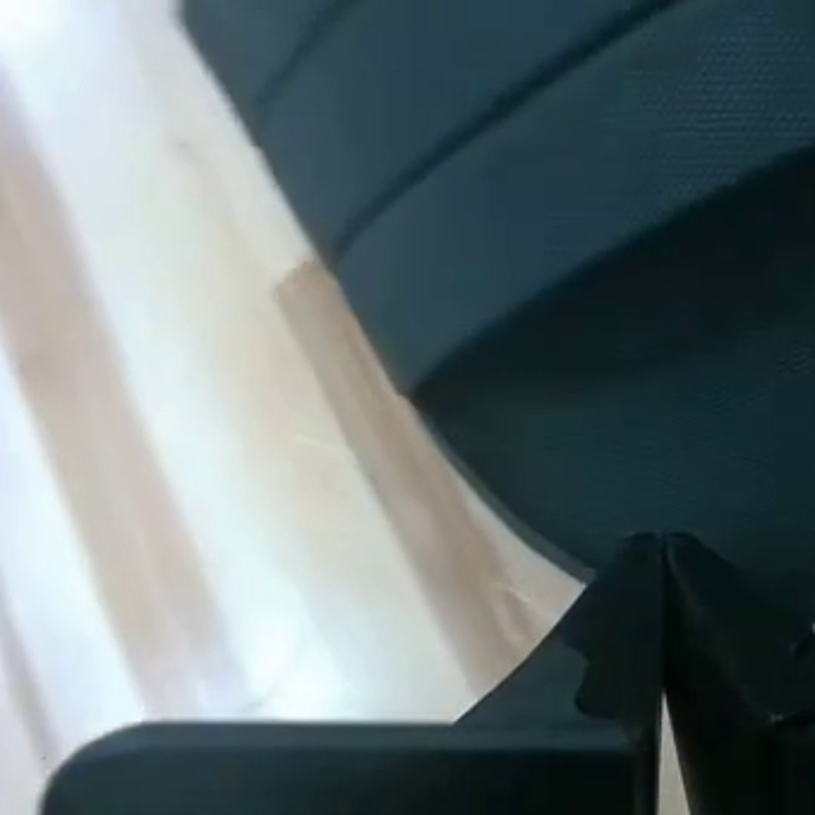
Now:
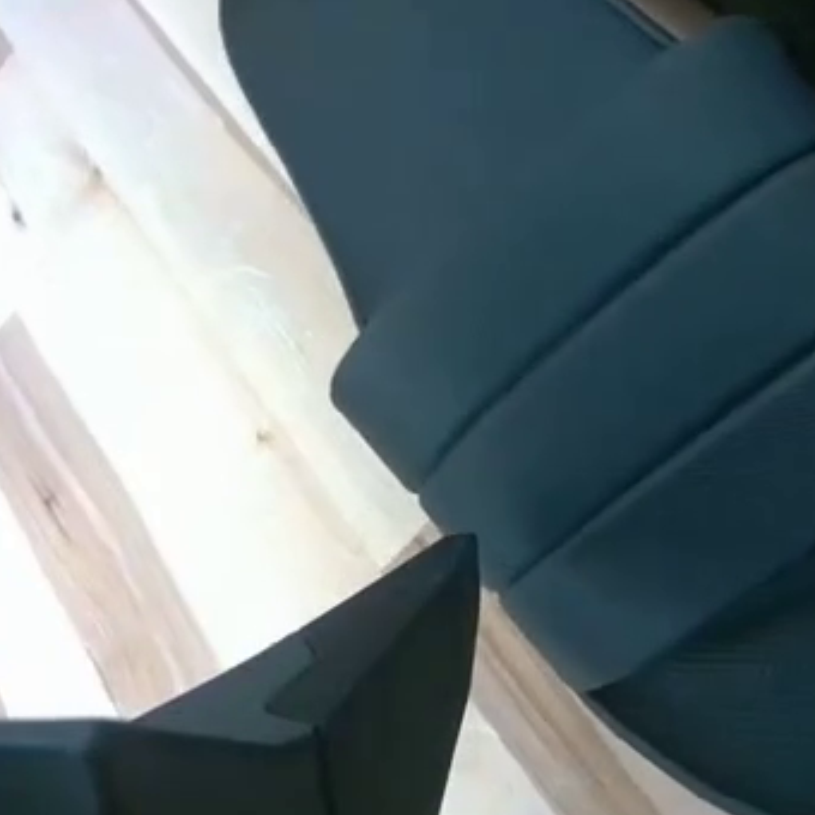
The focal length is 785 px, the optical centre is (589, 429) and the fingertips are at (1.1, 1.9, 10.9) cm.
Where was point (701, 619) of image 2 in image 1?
[502, 315]
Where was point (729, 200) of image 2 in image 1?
out of view
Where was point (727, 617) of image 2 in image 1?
[541, 333]
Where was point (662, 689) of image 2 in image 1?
[485, 411]
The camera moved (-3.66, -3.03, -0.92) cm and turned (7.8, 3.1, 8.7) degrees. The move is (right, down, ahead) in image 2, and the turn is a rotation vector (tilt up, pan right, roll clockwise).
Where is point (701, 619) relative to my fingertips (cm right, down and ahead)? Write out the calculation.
Same point in image 1: (502, 315)
Lens distortion: small
Without the rotation = (502, 315) rotated by (-7.8, -3.1, -8.7) degrees = (452, 439)
Disparity in x = 452 - 701 = -249 px
Pixels from centre = 452 - 589 = -137 px
Depth = (focal length * move right - pixels from centre * move ahead) / disparity = (785 * (-3.66) - (-137) * (-0.92)) / (-249) = (-2873.1 - 126.04) / (-249) = -2999.14 / (-249) = 12.0 cm
Right of the camera = (x - centre x) * depth / focal length = (701 - 589) * 12.0 / 785 = 1.7 cm
Down from the camera = (y - centre y) * depth / focal length = (619 - 429) * 12.0 / 785 = 2.9 cm
Offset = (right, down, depth) - fingertips = (1.7, 2.9, 12.0) - (1.1, 1.9, 10.9) = (0.6, 1.0, 1.1) cm
Between the fingers? maybe
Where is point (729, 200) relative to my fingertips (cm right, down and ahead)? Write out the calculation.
Same point in image 1: out of view, so can't triangulate
Depth ~ 11.2 cm
Right of the camera = (x - centre x) * depth / focal length = (729 - 589) * 11.2 / 785 = 2.0 cm
Down from the camera = (y - centre y) * depth / focal length = (200 - 429) * 11.2 / 785 = -3.3 cm
Offset = (right, down, depth) - fingertips = (2.0, -3.3, 11.2) - (1.1, 1.9, 10.9) = (0.9, -5.2, 0.3) cm
Between the fingers? no
